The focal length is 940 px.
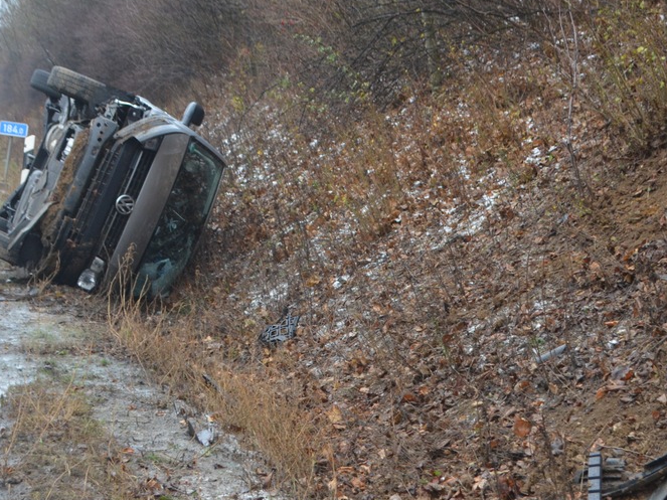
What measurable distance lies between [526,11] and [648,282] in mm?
6158

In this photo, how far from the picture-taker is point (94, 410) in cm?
674

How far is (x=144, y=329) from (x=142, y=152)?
2.47 meters

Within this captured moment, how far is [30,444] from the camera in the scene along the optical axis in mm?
5854

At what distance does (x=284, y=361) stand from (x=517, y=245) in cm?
243

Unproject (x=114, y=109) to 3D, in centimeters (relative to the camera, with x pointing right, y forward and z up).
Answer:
(-274, 1184, 176)

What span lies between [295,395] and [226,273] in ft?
15.3

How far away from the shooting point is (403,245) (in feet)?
32.3

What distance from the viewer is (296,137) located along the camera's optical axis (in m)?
15.6

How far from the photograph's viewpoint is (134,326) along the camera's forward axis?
921 centimetres

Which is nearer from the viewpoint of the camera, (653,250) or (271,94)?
(653,250)

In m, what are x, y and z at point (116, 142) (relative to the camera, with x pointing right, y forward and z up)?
(-2.51, 10.96, 1.24)

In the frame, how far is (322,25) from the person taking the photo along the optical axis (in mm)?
15648

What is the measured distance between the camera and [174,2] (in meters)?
23.6

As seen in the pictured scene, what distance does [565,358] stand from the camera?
249 inches

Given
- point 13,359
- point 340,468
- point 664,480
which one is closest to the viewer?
point 664,480

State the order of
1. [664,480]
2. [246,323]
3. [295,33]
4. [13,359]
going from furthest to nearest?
[295,33]
[246,323]
[13,359]
[664,480]

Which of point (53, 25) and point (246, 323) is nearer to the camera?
point (246, 323)

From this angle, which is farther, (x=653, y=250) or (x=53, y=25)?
(x=53, y=25)

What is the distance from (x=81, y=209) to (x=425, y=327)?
4851 mm

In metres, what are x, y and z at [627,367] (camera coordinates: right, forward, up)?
(1.86, 5.86, -0.75)

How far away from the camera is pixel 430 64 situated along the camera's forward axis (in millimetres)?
13654

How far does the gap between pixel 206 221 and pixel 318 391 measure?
4644 mm
